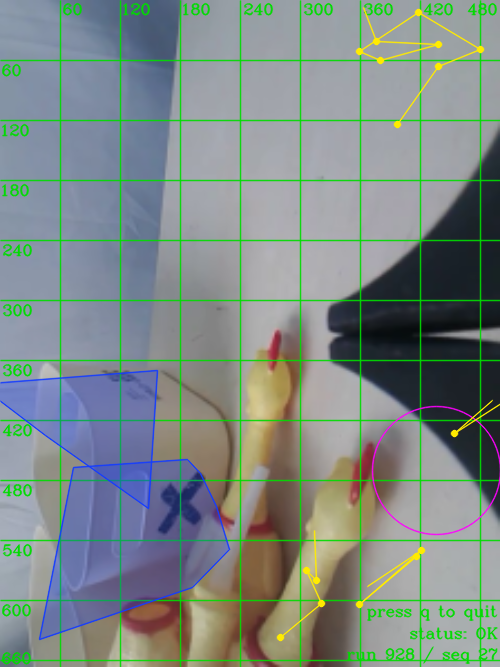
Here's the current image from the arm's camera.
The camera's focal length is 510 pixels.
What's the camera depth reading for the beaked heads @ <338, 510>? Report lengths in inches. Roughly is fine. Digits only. 13
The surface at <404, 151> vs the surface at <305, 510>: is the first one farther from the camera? No.
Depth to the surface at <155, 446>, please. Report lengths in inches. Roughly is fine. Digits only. 18
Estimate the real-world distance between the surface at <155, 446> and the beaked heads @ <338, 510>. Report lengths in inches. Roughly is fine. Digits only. 8
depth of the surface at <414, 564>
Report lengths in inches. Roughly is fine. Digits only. 13
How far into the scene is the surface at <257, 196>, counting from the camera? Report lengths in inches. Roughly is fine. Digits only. 19
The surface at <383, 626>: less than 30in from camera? Yes.
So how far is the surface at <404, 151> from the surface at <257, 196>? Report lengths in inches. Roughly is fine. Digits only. 7
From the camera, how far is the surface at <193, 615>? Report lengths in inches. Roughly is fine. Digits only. 15
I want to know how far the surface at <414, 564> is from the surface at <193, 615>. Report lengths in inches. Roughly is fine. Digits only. 6
